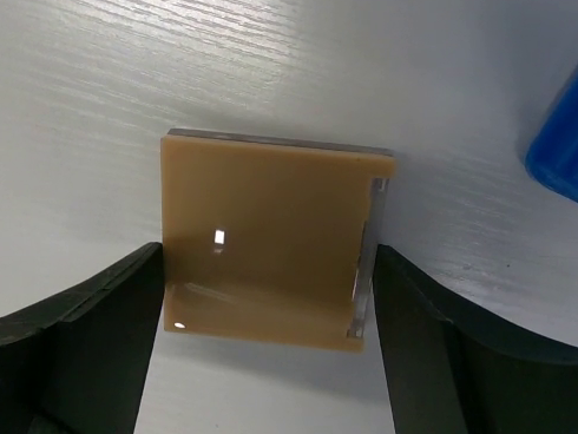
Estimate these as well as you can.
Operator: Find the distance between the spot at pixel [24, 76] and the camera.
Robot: 13.4 centimetres
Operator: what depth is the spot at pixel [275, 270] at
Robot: 14.2 centimetres
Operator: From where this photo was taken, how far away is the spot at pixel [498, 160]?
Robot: 13.3 centimetres
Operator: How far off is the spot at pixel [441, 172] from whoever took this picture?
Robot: 13.5 centimetres
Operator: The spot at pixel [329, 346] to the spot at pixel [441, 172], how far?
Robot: 6.6 centimetres
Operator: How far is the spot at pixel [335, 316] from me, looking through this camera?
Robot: 14.8 centimetres
